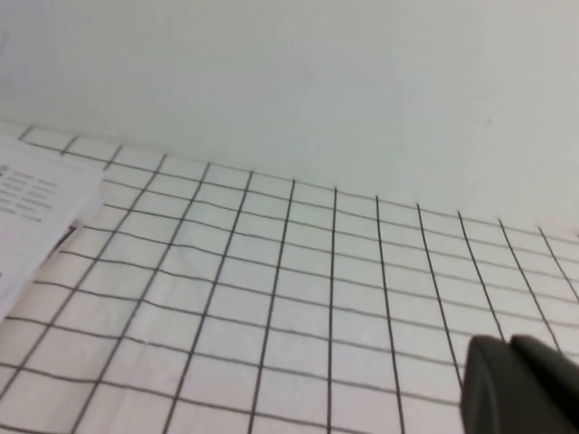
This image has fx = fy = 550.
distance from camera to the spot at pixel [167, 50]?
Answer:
0.520 m
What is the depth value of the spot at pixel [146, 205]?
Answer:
0.500 m
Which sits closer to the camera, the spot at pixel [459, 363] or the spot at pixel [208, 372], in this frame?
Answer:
The spot at pixel [208, 372]
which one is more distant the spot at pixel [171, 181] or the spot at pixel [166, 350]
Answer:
The spot at pixel [171, 181]
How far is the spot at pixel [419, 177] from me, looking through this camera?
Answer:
0.592 m
